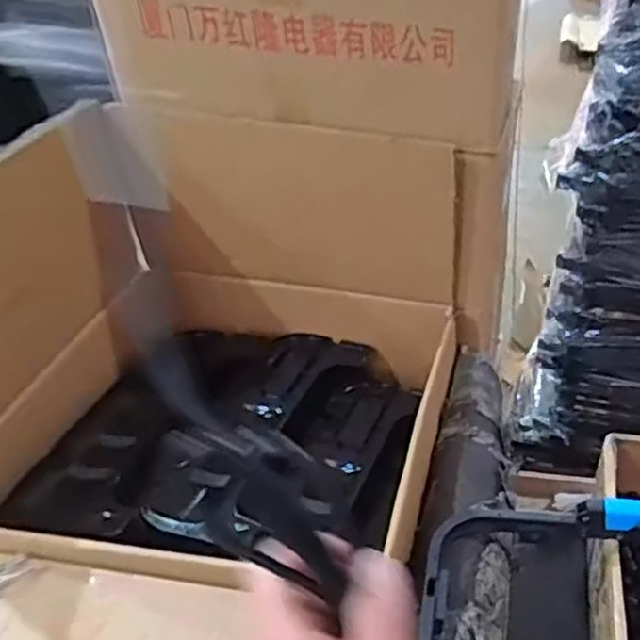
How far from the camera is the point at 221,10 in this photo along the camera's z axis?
1.072 meters

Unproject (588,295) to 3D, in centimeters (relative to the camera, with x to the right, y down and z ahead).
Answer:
(66.3, -6.1, 170.3)

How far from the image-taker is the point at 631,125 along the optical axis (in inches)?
57.74

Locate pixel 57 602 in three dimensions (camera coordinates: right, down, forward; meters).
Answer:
(-0.274, 0.308, 0.792)

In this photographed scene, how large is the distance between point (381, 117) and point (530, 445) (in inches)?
48.97

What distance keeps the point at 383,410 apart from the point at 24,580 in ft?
1.817

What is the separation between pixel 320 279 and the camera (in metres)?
1.250

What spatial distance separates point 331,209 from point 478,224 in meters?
0.229

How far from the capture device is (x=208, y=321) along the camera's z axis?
1308 millimetres

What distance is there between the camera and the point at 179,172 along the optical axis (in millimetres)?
1212

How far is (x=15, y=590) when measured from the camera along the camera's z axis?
81.4 centimetres

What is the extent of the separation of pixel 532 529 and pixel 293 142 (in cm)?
66.0

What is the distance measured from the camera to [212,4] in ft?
3.517

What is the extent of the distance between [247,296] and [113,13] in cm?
41.4

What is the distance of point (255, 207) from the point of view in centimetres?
122.1

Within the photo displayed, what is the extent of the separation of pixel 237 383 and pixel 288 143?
1.190ft

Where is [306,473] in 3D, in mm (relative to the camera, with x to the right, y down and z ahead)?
(-15, 226, 1036)

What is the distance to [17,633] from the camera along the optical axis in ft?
2.539
